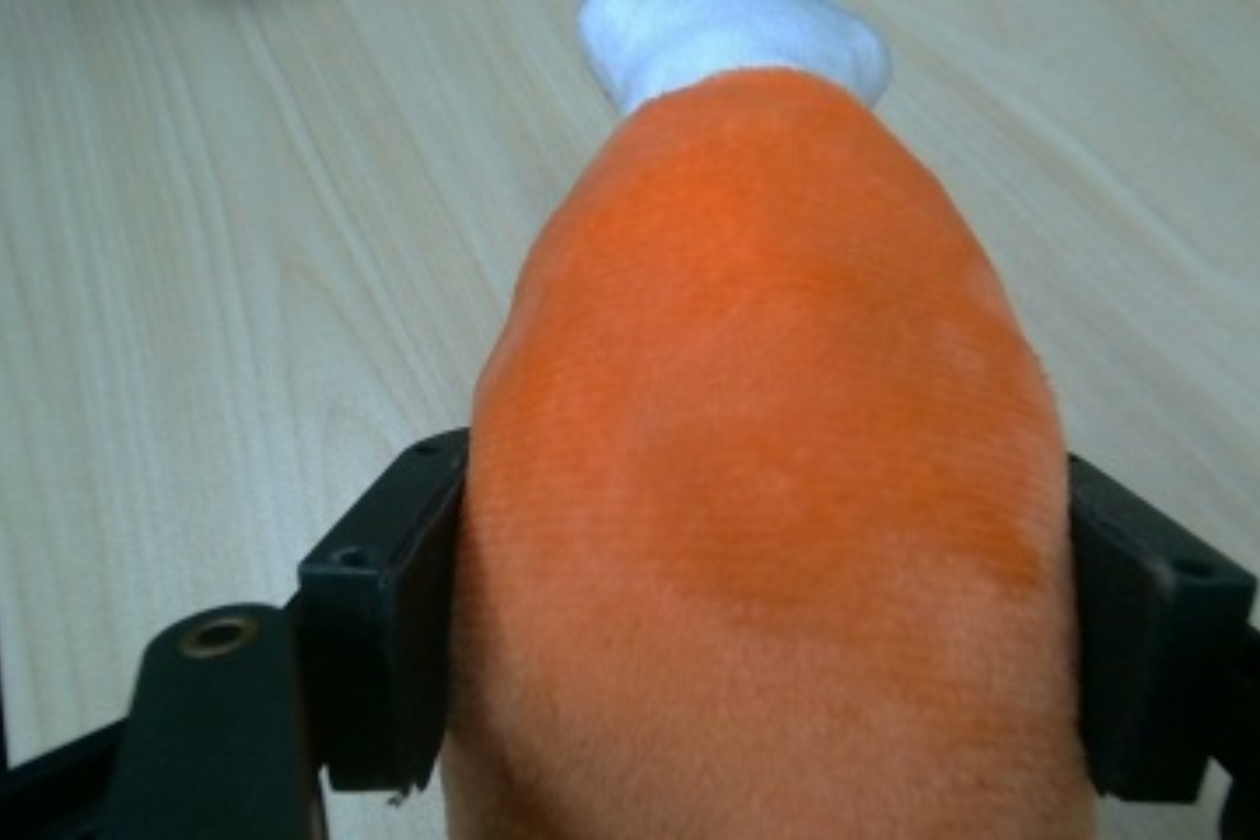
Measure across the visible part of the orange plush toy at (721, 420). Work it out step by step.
Physical size ≈ 6.3 cm
Opposite edges: (474, 420), (1058, 420)
Size in the image = 1058 − 474 = 584 px
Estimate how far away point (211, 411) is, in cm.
15.4
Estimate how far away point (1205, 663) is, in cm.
6.6
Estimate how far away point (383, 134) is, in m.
0.183
